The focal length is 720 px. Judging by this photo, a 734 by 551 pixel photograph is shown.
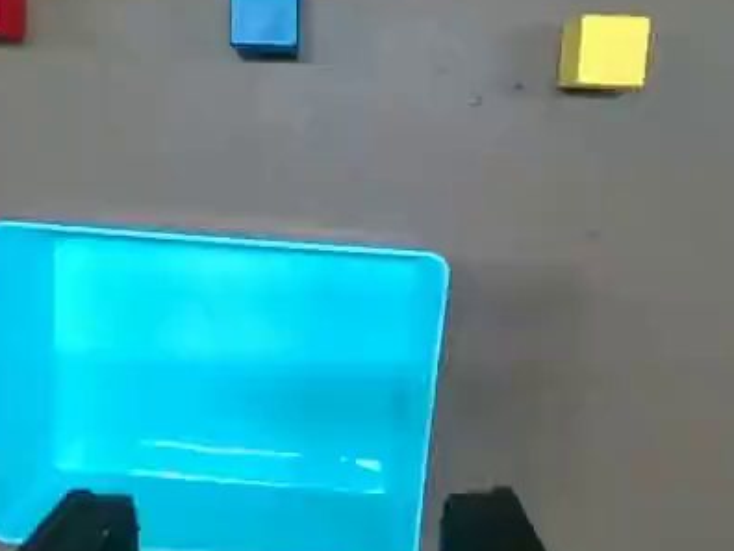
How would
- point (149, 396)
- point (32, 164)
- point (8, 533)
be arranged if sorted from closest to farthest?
1. point (8, 533)
2. point (32, 164)
3. point (149, 396)

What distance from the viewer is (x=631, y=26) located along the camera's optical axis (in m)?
0.522

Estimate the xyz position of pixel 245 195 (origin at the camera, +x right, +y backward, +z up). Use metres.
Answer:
(-0.099, -0.578, 0.065)

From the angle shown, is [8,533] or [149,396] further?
[149,396]

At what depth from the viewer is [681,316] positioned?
0.613 metres

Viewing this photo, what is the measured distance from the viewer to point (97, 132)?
1.853ft

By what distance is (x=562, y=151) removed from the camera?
584 mm

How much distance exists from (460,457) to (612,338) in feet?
0.539

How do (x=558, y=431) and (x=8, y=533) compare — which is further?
(x=558, y=431)

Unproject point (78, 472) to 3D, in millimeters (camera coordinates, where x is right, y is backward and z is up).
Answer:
(-250, -610, -171)

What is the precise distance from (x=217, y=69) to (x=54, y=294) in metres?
0.229

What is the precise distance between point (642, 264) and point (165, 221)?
39.5 cm

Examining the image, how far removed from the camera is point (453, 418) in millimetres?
619

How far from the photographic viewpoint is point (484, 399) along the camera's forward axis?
0.618m

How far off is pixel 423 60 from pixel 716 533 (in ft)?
1.609

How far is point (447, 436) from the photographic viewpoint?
0.622 m

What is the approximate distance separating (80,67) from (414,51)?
0.263m

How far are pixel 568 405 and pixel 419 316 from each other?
0.163m

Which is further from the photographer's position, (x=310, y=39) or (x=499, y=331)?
(x=499, y=331)

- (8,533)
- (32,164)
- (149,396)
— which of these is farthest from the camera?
(149,396)

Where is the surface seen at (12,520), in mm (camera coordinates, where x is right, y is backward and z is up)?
(-275, -541, -190)

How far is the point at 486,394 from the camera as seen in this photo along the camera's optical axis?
2.024 ft

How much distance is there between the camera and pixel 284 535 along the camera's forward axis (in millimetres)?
565
